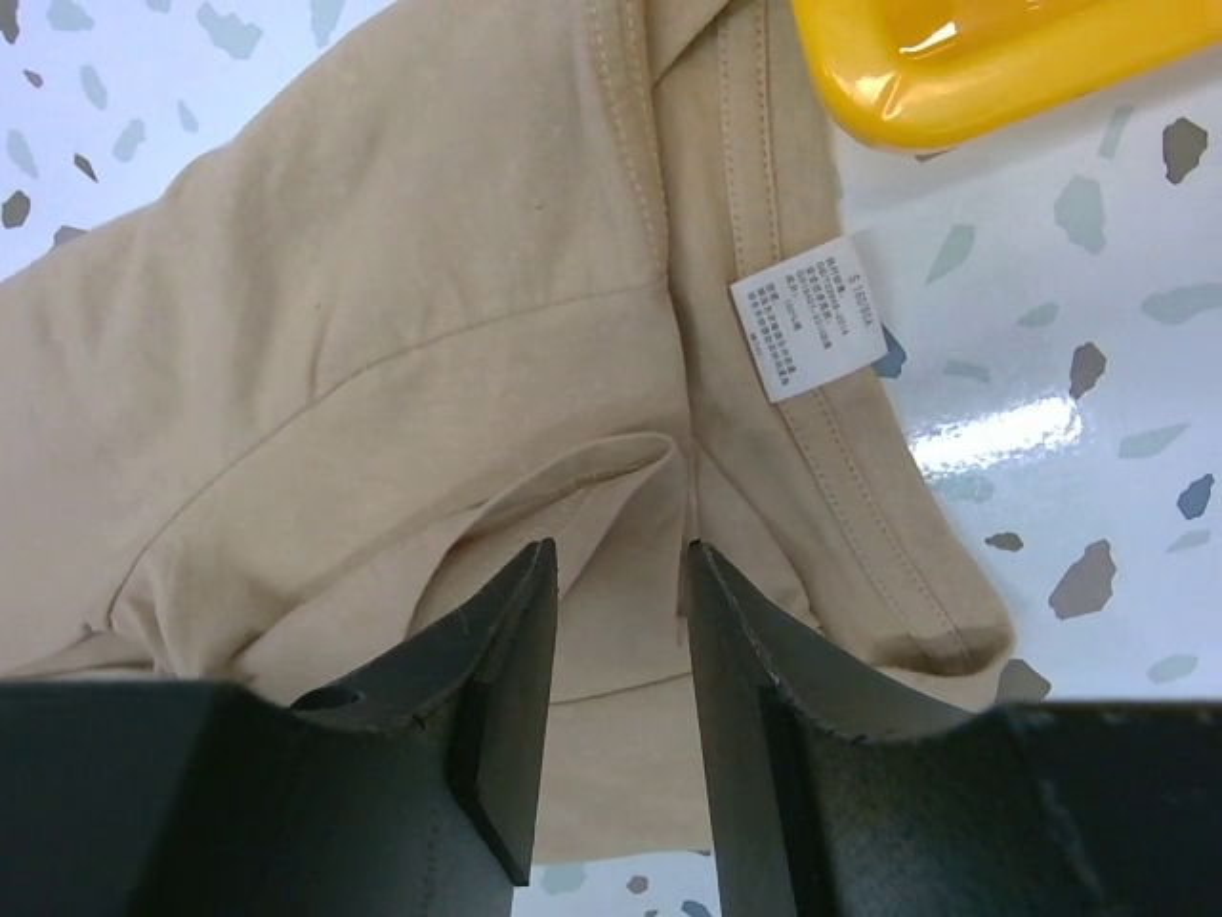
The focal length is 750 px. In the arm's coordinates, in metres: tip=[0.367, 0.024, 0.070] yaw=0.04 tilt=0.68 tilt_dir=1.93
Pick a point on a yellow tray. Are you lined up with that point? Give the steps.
Yellow tray: pixel (913, 75)
Going straight down, the gripper lands at: (665, 498)
Error right in the picture ≈ 0.046 m
Error up in the picture ≈ 0.083 m
Picture right, in the arm's axes = (cos(yaw), sin(yaw)) = (cos(0.04), sin(0.04)) = (0.999, 0.040)
Picture up, in the arm's axes = (-sin(yaw), cos(yaw)) = (-0.040, 0.999)
Move = error right × picture right + error up × picture up = 0.046 × (0.999, 0.040) + 0.083 × (-0.040, 0.999) = (0.043, 0.085) m
Goal = tip + move = (0.367, 0.024) + (0.043, 0.085) = (0.410, 0.109) m
Distance to move = √(0.043² + 0.085²) = 0.095 m
Lined up (within 0.02 m)? 0.095 ≥ 0.02, so no
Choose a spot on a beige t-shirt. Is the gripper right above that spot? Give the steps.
Beige t-shirt: pixel (417, 333)
Going straight down, the gripper lands at: (665, 498)
Error right in the picture ≈ -0.066 m
Error up in the picture ≈ 0.041 m
Picture right, in the arm's axes = (cos(yaw), sin(yaw)) = (cos(0.04), sin(0.04)) = (0.999, 0.040)
Picture up, in the arm's axes = (-sin(yaw), cos(yaw)) = (-0.040, 0.999)
Move = error right × picture right + error up × picture up = -0.066 × (0.999, 0.040) + 0.041 × (-0.040, 0.999) = (-0.068, 0.038) m
Goal = tip + move = (0.367, 0.024) + (-0.068, 0.038) = (0.299, 0.062) m
Distance to move = √((-0.068)² + 0.038²) = 0.078 m
Lined up (within 0.02 m)? 0.078 ≥ 0.02, so no
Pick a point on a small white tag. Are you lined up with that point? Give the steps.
Small white tag: pixel (808, 314)
Going straight down, the gripper lands at: (665, 498)
Error right in the picture ≈ 0.033 m
Error up in the picture ≈ 0.047 m
Picture right, in the arm's axes = (cos(yaw), sin(yaw)) = (cos(0.04), sin(0.04)) = (0.999, 0.040)
Picture up, in the arm's axes = (-sin(yaw), cos(yaw)) = (-0.040, 0.999)
Move = error right × picture right + error up × picture up = 0.033 × (0.999, 0.040) + 0.047 × (-0.040, 0.999) = (0.031, 0.048) m
Goal = tip + move = (0.367, 0.024) + (0.031, 0.048) = (0.398, 0.072) m
Distance to move = √(0.031² + 0.048²) = 0.057 m
Lined up (within 0.02 m)? 0.057 ≥ 0.02, so no
